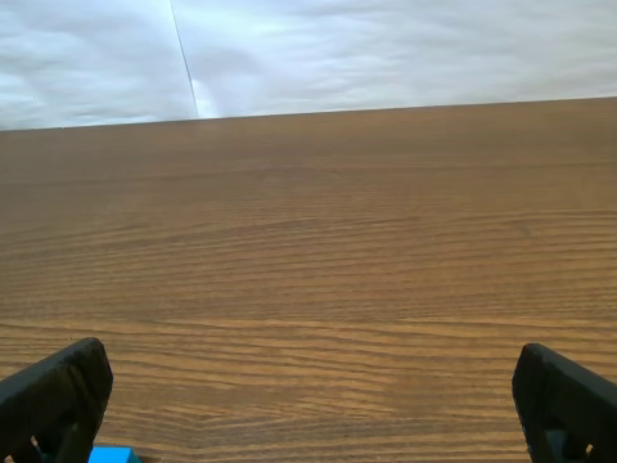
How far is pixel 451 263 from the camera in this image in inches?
13.21

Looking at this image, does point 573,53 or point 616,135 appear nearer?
point 616,135

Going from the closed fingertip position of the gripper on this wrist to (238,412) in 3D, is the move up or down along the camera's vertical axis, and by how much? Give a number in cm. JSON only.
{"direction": "down", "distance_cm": 7.6}

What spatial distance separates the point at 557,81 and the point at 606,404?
23.99 inches

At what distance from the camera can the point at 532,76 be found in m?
0.558

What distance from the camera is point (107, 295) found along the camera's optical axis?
0.342 metres

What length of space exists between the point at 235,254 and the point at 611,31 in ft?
1.755

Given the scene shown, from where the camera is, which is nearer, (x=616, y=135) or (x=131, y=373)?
(x=131, y=373)

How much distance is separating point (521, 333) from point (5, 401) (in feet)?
0.933

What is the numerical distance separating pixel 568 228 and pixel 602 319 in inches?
4.03

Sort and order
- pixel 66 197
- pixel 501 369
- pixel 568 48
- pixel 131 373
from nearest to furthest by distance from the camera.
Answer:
pixel 501 369, pixel 131 373, pixel 66 197, pixel 568 48

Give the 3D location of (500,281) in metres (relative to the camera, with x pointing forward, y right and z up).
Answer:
(0.316, 0.145, -0.037)

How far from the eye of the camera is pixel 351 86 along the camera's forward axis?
58.6 cm

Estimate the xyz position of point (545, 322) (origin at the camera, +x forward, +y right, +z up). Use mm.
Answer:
(282, 160, -61)

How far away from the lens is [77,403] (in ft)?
0.278

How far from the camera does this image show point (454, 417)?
0.236 meters

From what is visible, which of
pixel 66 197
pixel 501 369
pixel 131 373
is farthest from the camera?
pixel 66 197

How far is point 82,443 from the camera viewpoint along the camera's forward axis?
0.286 ft

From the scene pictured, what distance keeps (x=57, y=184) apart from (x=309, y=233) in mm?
330

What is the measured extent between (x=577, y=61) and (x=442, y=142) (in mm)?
224

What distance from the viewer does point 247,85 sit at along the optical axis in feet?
1.955

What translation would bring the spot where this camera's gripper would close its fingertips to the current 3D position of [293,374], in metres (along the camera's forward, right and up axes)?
(0.168, -0.010, -0.060)

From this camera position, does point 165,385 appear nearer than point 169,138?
Yes

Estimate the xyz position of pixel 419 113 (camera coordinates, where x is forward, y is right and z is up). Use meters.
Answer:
(0.570, 0.150, 0.159)

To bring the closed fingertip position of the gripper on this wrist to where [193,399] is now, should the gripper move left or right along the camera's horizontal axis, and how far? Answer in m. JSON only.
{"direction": "left", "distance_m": 0.072}

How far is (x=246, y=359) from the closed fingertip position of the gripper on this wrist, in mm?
193

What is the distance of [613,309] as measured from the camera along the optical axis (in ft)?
0.938
